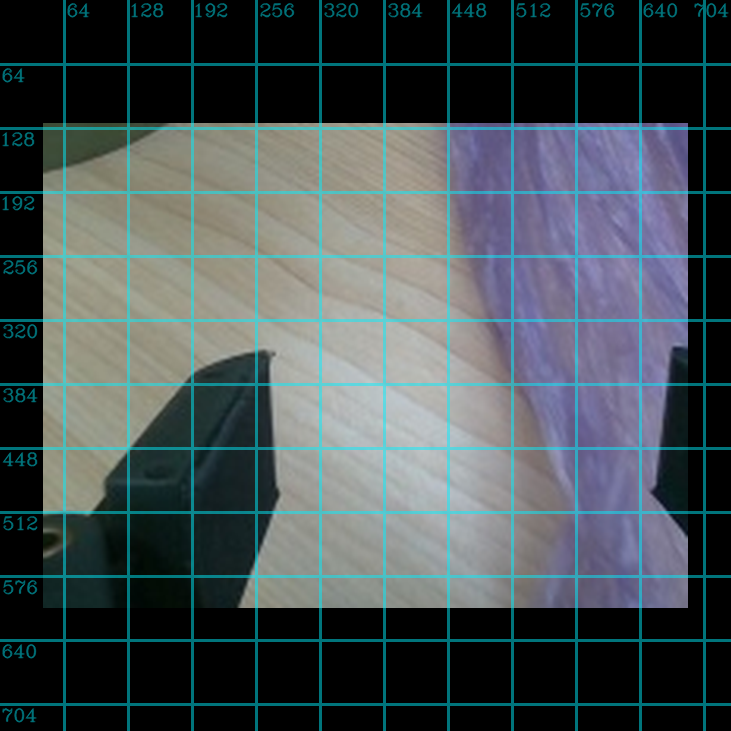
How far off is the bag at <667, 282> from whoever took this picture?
That's 199 mm.
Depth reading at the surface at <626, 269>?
199 mm or so.
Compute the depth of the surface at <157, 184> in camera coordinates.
It's 203 mm away.
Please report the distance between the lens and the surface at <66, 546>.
The camera is 64 mm from the surface at <66, 546>.
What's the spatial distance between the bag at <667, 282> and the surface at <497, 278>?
Somewhere around 52 mm.
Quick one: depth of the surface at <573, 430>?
Roughly 172 mm from the viewpoint.
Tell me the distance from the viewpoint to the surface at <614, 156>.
Roughly 224 mm.
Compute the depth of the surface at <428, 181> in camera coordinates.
Depth: 217 mm.
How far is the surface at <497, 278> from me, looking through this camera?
The depth is 197 mm.
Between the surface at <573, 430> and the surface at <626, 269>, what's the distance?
approx 58 mm
